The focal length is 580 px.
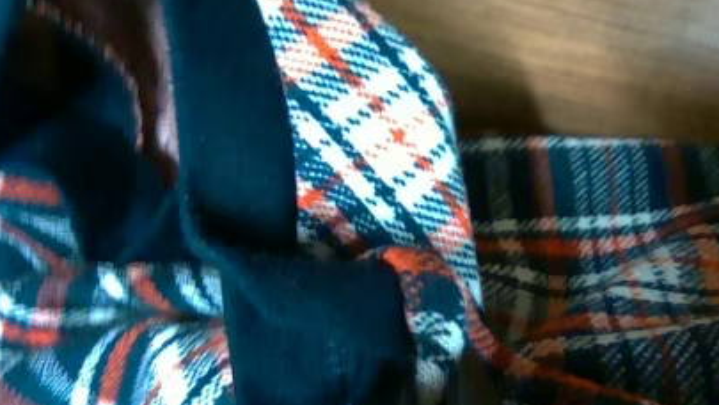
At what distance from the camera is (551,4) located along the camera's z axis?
0.468ft

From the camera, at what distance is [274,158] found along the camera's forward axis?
9.6 centimetres

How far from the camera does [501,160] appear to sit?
154 millimetres

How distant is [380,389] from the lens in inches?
3.05

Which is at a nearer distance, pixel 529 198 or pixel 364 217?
pixel 364 217

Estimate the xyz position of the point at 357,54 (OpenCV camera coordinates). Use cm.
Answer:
(0.0, -2.4, 9.5)

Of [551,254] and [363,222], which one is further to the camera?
[551,254]

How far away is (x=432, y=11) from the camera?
5.82 inches

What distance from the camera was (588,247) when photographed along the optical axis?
5.61 inches

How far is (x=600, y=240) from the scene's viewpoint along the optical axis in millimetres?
143

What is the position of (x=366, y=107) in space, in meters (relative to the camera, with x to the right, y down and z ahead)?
(0.001, -0.016, 0.095)

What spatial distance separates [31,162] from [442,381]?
12.0cm

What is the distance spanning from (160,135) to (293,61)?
0.266 feet

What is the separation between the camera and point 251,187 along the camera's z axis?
95 mm

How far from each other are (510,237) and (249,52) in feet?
0.270

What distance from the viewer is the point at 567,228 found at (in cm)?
14.5

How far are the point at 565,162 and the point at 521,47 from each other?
0.034 meters

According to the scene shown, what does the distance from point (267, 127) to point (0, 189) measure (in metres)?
0.096

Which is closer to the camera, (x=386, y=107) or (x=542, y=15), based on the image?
(x=386, y=107)

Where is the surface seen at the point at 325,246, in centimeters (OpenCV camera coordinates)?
(-0.5, 0.7, 9.9)

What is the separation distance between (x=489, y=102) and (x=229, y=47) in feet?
0.285
